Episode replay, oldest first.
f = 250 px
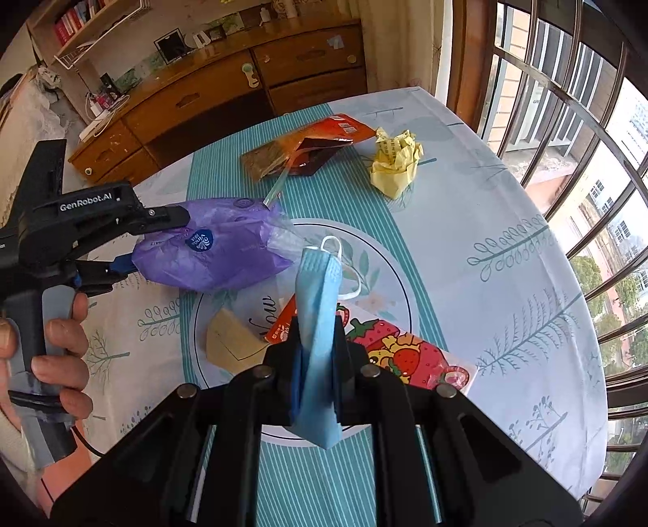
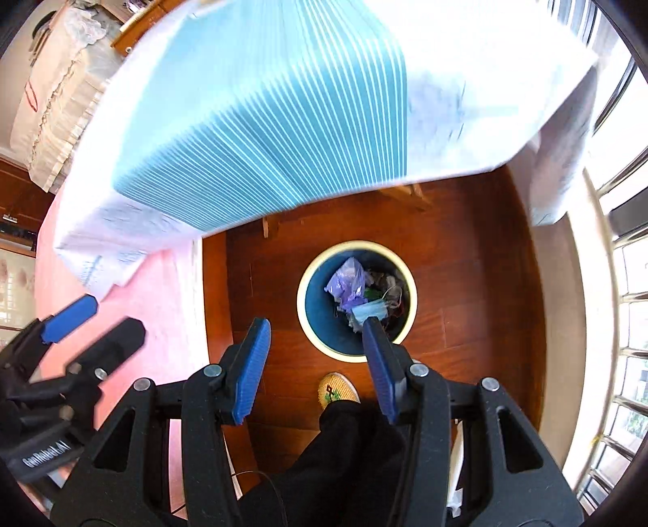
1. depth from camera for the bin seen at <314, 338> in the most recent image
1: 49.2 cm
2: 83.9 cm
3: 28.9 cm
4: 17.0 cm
1: 49.2 cm
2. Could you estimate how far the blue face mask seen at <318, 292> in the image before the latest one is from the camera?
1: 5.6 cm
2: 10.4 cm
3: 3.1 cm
2: 10.4 cm
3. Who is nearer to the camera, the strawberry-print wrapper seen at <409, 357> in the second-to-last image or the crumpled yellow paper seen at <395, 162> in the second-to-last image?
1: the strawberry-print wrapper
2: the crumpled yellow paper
1: the strawberry-print wrapper
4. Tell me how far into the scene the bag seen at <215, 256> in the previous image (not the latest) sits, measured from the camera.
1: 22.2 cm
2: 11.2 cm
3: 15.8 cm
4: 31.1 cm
3: 15.8 cm
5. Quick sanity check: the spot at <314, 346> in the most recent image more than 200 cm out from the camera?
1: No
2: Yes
1: No
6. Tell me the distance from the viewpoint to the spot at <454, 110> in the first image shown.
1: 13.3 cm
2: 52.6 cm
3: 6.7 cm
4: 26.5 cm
2: 52.6 cm
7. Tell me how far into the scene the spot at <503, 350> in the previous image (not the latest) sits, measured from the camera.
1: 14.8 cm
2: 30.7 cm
1: 14.8 cm
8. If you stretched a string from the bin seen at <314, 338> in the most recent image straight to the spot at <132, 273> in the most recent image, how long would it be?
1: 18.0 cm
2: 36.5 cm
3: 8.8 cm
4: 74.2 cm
2: 36.5 cm
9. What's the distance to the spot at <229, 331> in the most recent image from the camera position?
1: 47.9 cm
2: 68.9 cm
2: 68.9 cm
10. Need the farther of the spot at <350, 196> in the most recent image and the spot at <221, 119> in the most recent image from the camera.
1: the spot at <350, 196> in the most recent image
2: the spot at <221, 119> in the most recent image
1: the spot at <350, 196> in the most recent image
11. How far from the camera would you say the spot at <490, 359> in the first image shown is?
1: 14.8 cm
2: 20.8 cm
1: 14.8 cm
